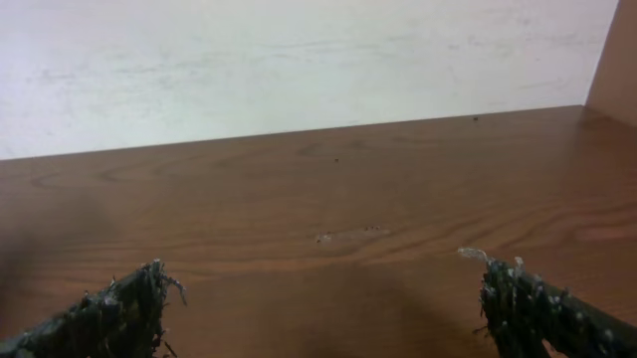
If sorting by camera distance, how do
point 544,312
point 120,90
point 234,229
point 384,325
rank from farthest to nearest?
point 120,90 → point 234,229 → point 384,325 → point 544,312

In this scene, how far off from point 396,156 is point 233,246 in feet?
0.92

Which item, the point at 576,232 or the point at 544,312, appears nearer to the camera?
the point at 544,312

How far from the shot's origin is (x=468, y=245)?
33.0cm

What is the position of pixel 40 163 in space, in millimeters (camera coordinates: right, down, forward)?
(-497, -25, 577)

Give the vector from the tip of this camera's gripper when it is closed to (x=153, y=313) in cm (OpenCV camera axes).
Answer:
(-4.5, 0.4, -0.5)

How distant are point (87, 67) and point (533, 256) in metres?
0.68

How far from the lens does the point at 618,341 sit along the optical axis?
5.8 centimetres

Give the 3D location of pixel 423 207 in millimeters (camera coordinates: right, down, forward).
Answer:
(130, 36, 388)

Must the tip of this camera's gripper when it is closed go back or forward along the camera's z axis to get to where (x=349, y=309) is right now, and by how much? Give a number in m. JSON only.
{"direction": "forward", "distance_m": 0.182}

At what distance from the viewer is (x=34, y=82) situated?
0.54 metres

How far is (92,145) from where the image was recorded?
23.56 inches

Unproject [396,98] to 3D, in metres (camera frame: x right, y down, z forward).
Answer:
(0.144, -0.140, 0.574)

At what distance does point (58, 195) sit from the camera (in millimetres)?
477

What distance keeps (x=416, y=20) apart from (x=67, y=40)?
55.7 cm

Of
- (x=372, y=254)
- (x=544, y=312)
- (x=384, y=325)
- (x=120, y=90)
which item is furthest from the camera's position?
(x=120, y=90)

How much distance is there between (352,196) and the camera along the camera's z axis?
416 millimetres

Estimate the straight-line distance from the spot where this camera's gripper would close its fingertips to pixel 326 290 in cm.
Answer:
21.2

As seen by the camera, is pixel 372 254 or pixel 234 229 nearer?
pixel 372 254

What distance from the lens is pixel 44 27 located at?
1.634 ft

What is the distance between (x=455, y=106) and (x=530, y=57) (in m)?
0.14

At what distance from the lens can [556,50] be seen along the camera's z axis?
0.55m

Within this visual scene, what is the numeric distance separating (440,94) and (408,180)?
0.23 meters

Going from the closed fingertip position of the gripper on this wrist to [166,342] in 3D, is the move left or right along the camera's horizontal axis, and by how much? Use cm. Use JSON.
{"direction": "left", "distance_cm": 12.2}

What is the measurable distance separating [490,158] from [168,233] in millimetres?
450

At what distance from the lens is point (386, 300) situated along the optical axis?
0.28 m

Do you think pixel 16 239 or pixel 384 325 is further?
pixel 16 239
